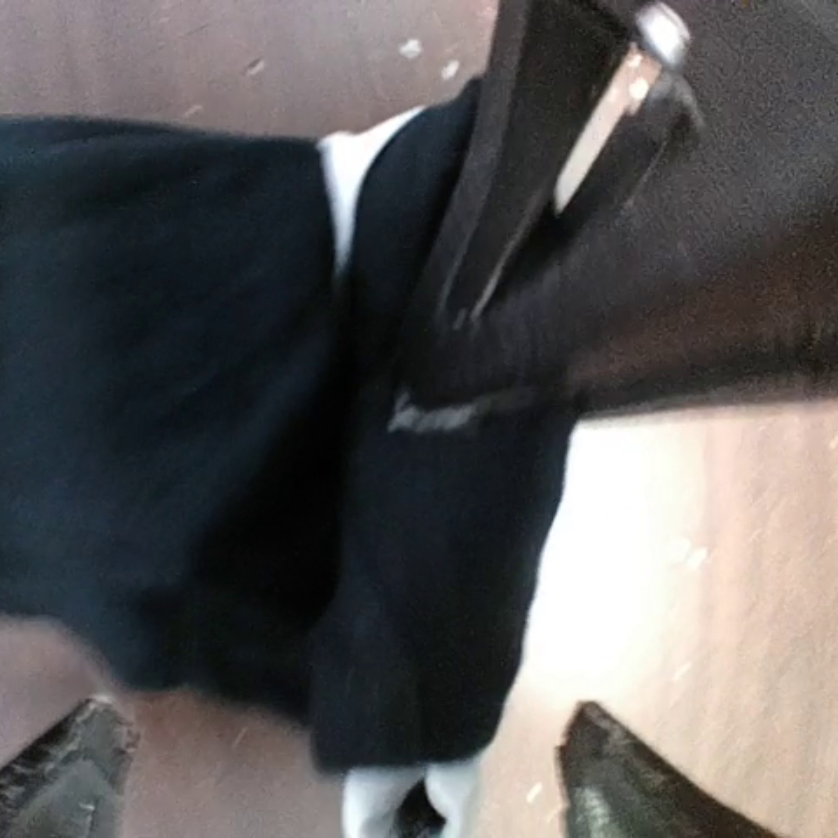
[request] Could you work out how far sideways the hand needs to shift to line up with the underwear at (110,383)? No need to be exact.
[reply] 0.04 meters left
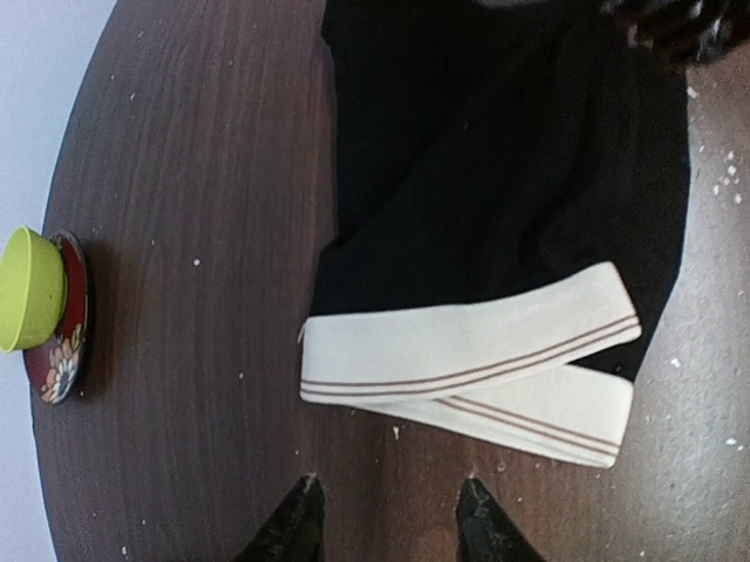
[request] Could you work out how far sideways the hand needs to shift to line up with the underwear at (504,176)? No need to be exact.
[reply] 0.05 meters right
